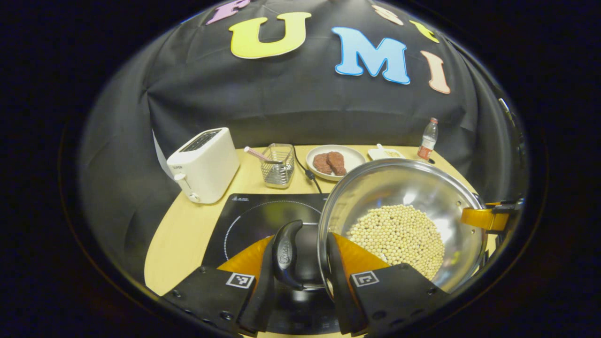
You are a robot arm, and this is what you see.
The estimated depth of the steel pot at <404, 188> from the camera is 9.0 in.
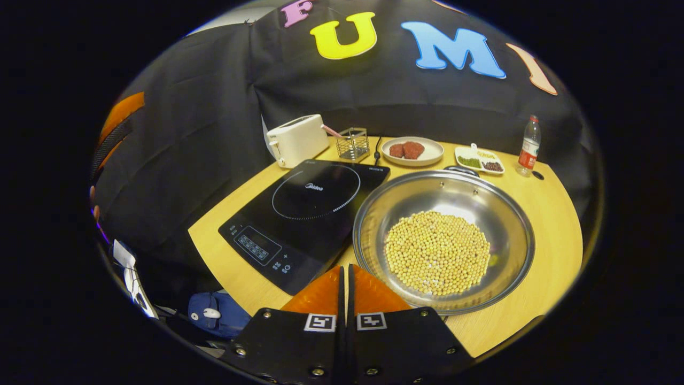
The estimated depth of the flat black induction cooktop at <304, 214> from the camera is 11.6 in.
